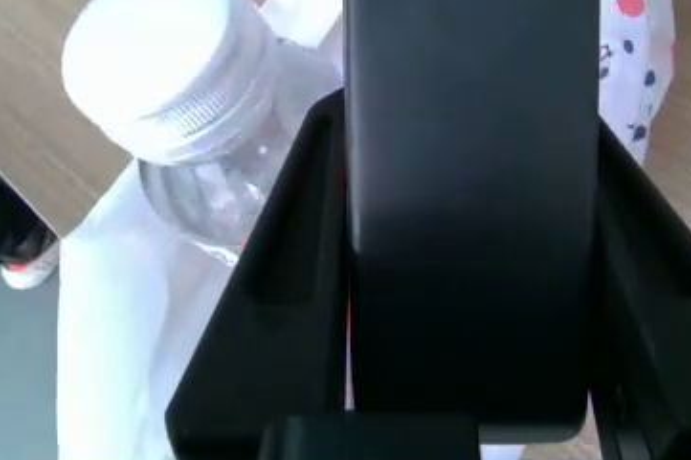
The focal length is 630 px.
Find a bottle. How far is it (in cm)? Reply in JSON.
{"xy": [196, 89], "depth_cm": 11.5}
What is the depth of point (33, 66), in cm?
42.2
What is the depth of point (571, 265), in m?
0.082
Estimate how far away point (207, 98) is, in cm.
11.8
